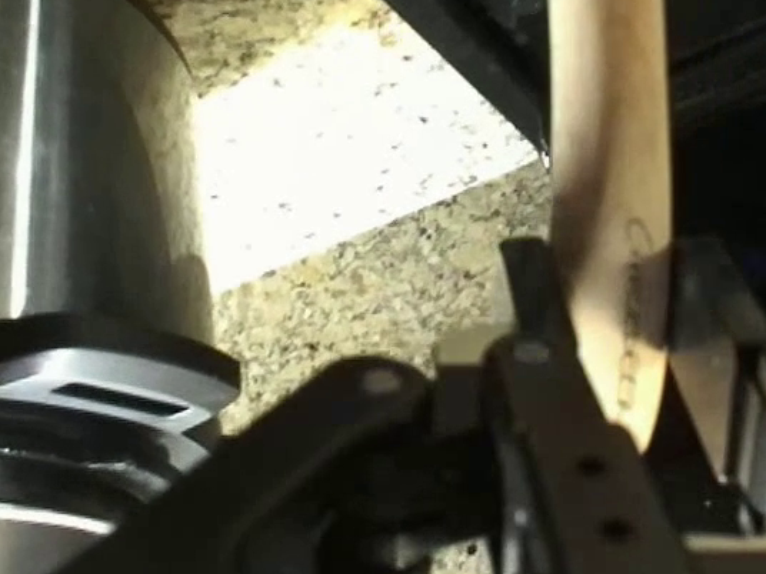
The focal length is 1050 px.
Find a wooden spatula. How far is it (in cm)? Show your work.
Pixel: (623, 216)
Edge pixels: (550, 72), (665, 67)
Span in pixels = sqrt((665 - 550)^2 + (72 - 67)^2) = 115 px
Real span ≈ 1.7 cm
Depth = focal length * real span / span in pixels = 1050 * 1.7 / 115 = 15.5 cm
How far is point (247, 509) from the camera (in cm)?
9.8
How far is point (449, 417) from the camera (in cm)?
12.3
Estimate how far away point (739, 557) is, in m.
0.10
